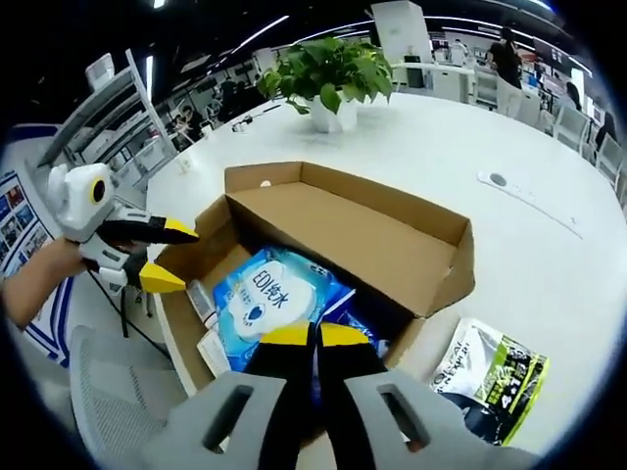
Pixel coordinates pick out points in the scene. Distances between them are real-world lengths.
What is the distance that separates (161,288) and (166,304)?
49mm

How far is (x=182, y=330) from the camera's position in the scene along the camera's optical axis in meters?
0.168

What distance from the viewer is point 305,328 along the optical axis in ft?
0.324

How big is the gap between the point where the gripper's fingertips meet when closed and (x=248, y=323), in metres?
0.074

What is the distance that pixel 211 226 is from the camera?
0.925 feet

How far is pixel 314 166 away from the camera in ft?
1.132

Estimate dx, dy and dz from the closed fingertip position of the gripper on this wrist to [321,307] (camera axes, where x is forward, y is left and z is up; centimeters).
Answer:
(0.4, 0.7, 0.4)

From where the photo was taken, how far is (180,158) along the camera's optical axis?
0.729m

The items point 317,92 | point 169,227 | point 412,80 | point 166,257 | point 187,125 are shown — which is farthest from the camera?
point 187,125

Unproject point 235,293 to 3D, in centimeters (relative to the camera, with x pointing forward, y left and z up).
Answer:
(20.1, 8.4, -6.5)

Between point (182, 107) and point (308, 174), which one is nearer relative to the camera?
point (308, 174)

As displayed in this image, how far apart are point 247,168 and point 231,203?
61 mm

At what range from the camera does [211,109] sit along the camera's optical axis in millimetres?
4480

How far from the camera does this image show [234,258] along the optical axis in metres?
0.311

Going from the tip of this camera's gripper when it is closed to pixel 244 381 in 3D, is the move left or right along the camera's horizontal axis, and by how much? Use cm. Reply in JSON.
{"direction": "left", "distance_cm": 3.5}

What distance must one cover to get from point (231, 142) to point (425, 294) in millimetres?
944

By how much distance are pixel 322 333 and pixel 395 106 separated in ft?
2.656

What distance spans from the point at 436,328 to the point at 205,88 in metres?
6.697

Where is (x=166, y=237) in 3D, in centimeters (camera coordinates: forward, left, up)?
(19.9, 17.6, -0.7)

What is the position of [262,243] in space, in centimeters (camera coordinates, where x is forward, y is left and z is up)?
(28.3, 7.4, -1.6)

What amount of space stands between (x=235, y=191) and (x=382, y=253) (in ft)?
0.756

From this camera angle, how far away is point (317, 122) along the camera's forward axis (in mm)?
563

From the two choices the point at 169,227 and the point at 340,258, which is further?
the point at 169,227

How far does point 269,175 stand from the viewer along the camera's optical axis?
33.2 cm

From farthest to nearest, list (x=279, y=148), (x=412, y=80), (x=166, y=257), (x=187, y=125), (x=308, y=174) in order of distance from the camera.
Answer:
(x=187, y=125)
(x=412, y=80)
(x=279, y=148)
(x=308, y=174)
(x=166, y=257)

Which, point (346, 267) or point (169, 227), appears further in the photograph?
point (169, 227)

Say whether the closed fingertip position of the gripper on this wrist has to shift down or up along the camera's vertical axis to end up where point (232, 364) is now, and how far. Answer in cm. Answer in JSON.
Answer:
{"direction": "down", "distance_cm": 4.6}
